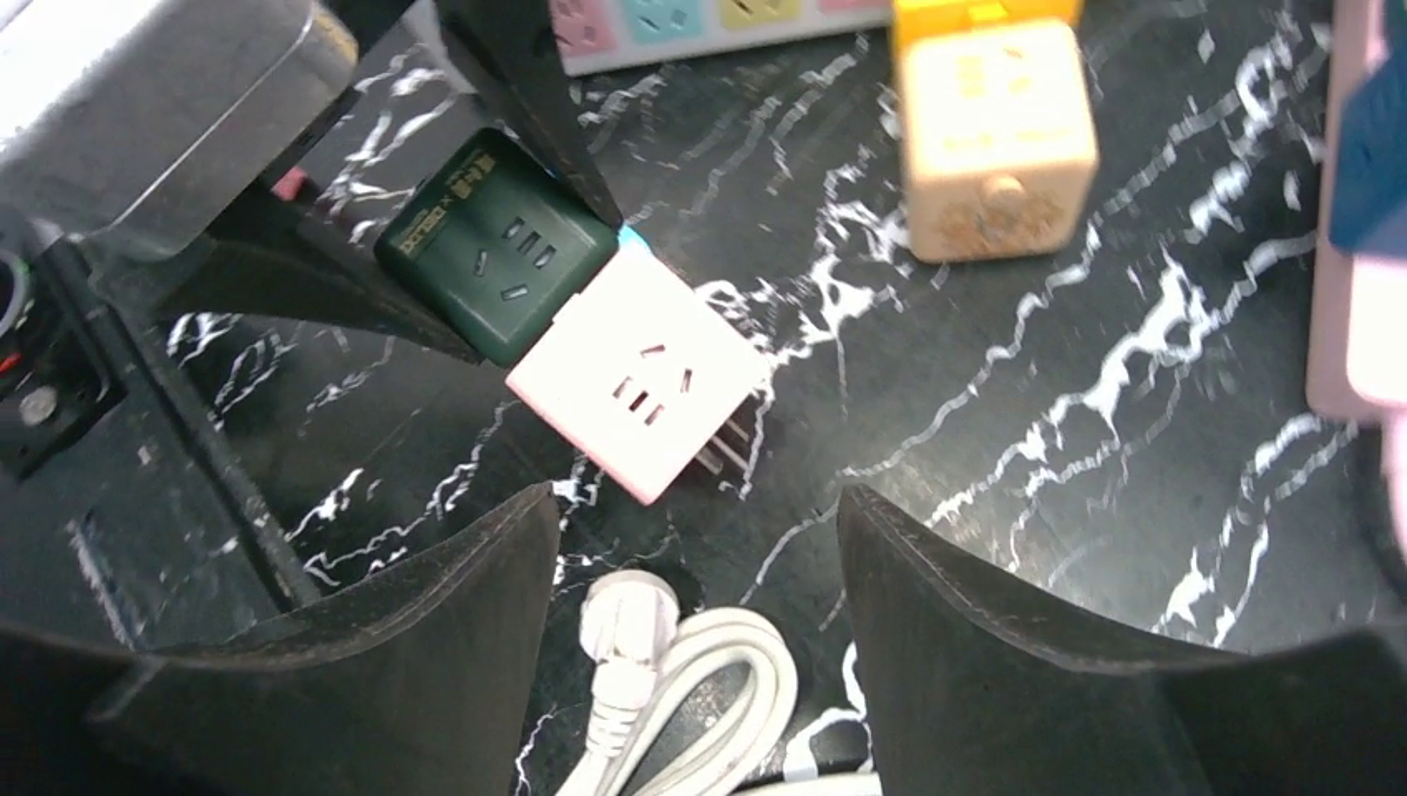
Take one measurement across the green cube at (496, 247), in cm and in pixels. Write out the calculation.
Physical span ≈ 5.4 cm
Edges: (425, 184), (562, 305)
Span in the image = √((562 - 425)² + (305 - 184)²) = 183 px
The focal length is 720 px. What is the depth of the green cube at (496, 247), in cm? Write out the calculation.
Distance = focal length · physical span / span in the image = 720 · 5.4 / 183 = 21.2 cm
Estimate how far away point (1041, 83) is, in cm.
22.7
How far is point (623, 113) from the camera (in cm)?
33.8
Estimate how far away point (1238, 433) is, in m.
0.239
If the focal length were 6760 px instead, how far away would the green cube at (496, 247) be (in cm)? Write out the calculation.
Distance = focal length · physical span / span in the image = 6760 · 5.4 / 183 = 199.5 cm
